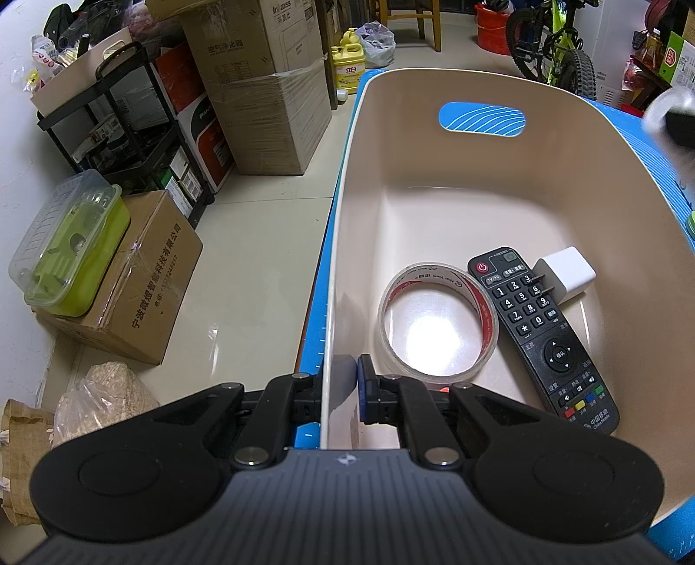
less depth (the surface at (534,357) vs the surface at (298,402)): the surface at (298,402)
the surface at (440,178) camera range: 28.3 centimetres
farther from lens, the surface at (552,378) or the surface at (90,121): the surface at (90,121)
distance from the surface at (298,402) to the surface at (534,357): 16.4 centimetres
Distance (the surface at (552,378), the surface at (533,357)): 2.0 centimetres
